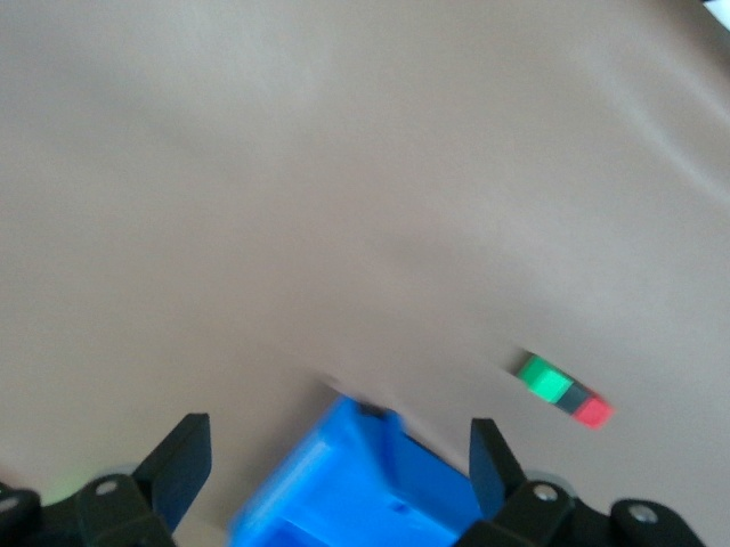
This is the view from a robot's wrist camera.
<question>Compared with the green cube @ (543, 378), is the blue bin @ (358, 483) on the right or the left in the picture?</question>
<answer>Left</answer>
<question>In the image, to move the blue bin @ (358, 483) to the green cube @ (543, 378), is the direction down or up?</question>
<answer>Up</answer>
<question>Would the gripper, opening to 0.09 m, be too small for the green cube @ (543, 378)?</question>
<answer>No</answer>
